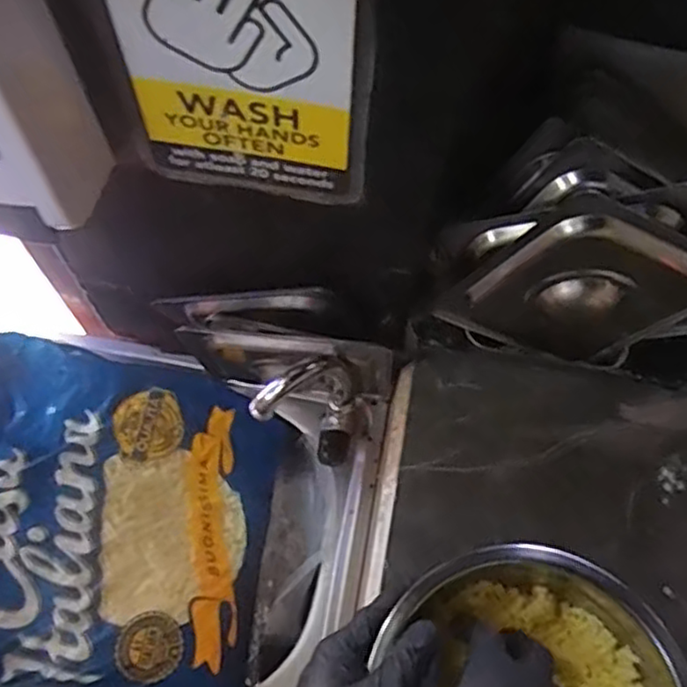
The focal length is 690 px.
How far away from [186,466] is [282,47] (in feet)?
1.336

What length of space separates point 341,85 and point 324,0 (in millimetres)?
53

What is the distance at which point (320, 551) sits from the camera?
64.0cm

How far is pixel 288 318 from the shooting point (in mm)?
560

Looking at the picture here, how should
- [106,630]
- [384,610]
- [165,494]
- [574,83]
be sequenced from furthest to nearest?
1. [165,494]
2. [106,630]
3. [574,83]
4. [384,610]

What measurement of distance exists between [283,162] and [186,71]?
0.081 m

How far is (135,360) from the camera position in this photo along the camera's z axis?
65.4 cm

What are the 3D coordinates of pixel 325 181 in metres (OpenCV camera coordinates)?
(-0.011, -0.101, 0.431)

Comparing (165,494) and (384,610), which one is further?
(165,494)

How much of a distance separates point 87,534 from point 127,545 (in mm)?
35

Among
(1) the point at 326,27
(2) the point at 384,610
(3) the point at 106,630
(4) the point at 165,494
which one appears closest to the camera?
(1) the point at 326,27

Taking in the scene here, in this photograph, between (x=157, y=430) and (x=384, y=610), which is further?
(x=157, y=430)

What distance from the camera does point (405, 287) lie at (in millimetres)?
572

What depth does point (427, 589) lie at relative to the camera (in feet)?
1.423

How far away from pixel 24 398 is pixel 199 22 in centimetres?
38.8

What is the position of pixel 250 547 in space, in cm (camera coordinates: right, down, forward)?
(-8.5, 18.5, 62.5)

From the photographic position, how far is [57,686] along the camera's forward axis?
20.92 inches

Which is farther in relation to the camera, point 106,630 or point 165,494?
point 165,494

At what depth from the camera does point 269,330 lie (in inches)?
22.24

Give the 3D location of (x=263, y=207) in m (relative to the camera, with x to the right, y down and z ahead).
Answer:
(-0.070, -0.119, 0.600)

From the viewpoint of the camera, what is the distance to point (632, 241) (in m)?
0.466

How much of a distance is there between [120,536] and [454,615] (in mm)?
286

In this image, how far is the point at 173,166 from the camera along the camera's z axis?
43.5 centimetres
